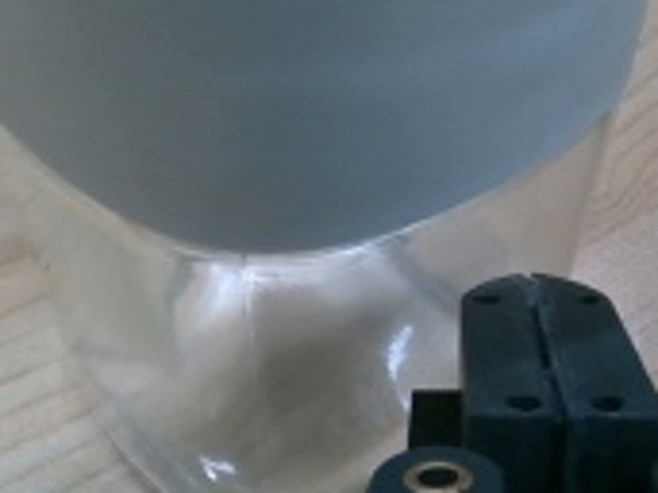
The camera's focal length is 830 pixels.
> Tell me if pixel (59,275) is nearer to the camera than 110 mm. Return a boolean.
false
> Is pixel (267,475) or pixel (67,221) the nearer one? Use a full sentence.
Between pixel (267,475) and pixel (67,221), the one closer to the camera is pixel (267,475).
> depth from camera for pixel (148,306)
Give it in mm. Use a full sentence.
From the lens, pixel (148,306) is about 166 mm away.
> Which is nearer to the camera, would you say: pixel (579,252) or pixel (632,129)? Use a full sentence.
Weighing pixel (579,252) against pixel (632,129) for camera distance, the nearer is pixel (579,252).
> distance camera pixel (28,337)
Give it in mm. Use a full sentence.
The z-distance from the camera to pixel (28,337) is 162 mm.
